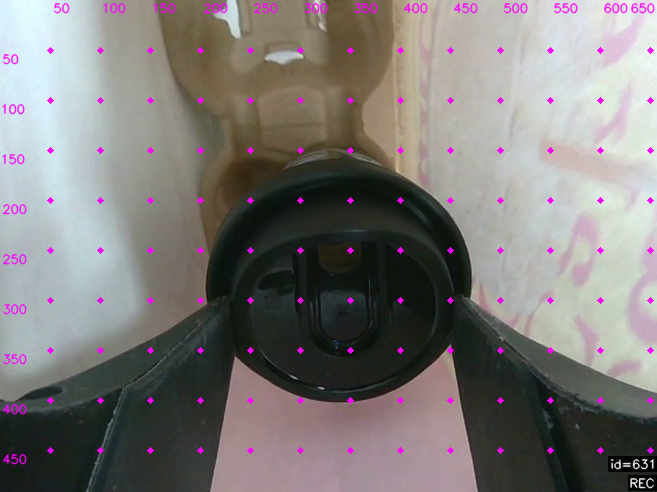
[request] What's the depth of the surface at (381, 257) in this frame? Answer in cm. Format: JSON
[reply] {"value_cm": 13.5}
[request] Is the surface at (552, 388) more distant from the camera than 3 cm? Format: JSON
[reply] {"value": true}
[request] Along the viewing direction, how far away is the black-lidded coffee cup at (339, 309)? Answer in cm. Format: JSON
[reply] {"value_cm": 14.5}
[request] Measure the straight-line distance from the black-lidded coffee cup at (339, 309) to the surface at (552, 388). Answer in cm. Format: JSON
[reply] {"value_cm": 8.0}
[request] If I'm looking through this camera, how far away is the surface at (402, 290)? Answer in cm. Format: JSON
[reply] {"value_cm": 14.1}
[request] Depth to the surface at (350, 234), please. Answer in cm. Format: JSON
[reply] {"value_cm": 12.6}
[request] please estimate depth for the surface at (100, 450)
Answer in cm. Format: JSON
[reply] {"value_cm": 6.4}
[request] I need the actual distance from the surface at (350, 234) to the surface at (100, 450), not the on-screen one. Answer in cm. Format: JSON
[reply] {"value_cm": 7.9}
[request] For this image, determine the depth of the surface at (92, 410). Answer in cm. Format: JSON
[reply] {"value_cm": 6.3}
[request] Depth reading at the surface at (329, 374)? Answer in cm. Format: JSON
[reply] {"value_cm": 14.9}
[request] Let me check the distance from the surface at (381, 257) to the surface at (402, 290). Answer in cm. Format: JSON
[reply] {"value_cm": 1.4}
